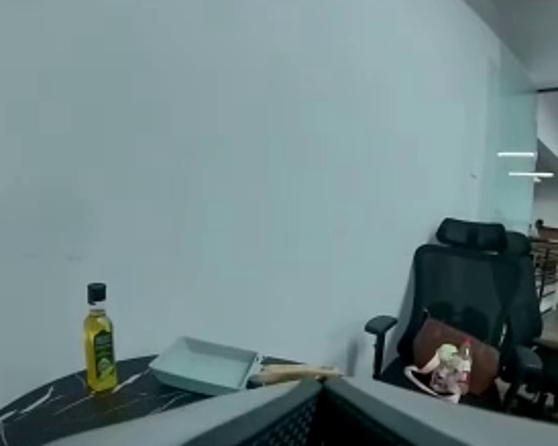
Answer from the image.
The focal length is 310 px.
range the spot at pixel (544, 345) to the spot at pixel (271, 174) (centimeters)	154.3
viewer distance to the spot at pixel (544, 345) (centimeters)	112.4
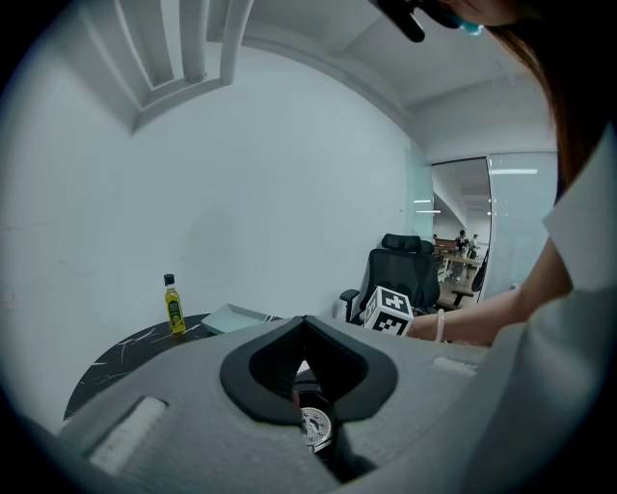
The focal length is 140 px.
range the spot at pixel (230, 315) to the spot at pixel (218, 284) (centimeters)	27.2
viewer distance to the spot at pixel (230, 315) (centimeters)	53.9
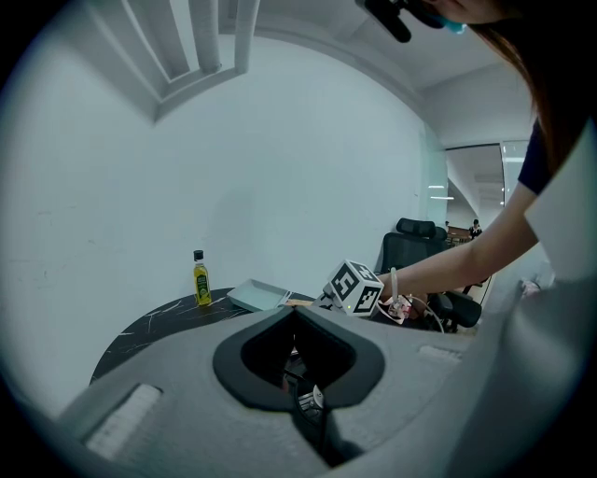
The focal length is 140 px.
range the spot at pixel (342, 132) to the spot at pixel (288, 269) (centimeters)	105.6
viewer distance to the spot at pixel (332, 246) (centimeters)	100.6
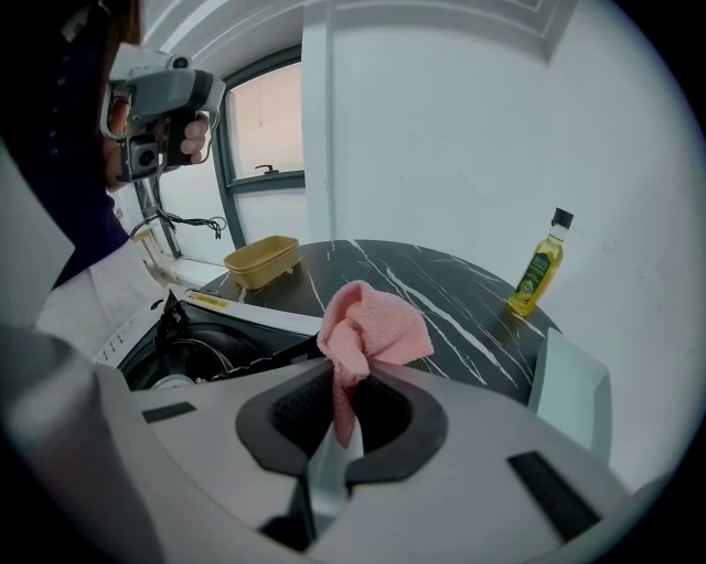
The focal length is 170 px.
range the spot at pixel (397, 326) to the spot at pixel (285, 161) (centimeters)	119.4
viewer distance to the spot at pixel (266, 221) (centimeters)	114.9
